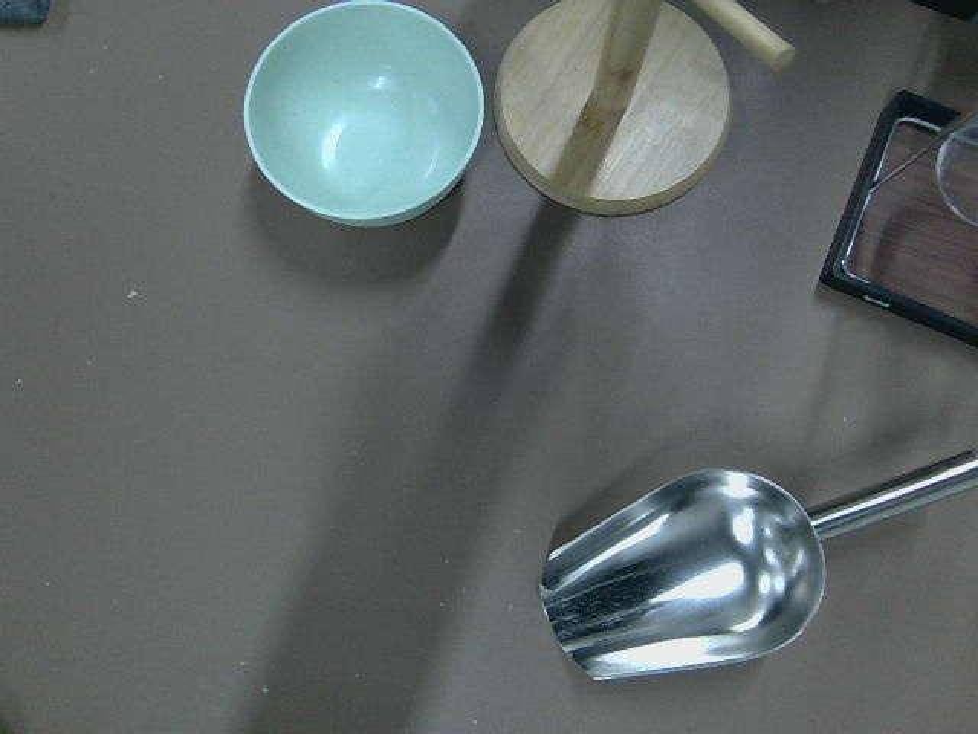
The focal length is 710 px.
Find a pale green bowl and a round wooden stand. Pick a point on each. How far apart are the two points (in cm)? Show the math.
Pale green bowl: at (364, 106), depth: about 44.4 cm
Round wooden stand: at (613, 100), depth: about 42.9 cm
Offset in the image plane: about 15.4 cm
Depth offset = 44.4 - 42.9 = 1.5 cm
Total distance = sqrt(offset in the image plane^2 + depth offset^2) = sqrt(15.4^2 + 1.5^2) = 15.5 cm
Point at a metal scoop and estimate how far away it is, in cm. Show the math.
Location: (700, 577)
Edge pixels: (752, 475), (775, 649)
Apparent size = sqrt((775 - 752)^2 + (649 - 475)^2) = 176 px
True size: about 9.0 cm
Depth = focal length * true size / apparent size = 710 * 9.0 / 176 = 36.3 cm
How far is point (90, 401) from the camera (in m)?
0.424
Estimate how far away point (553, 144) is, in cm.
44.0
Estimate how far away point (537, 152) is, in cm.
44.0
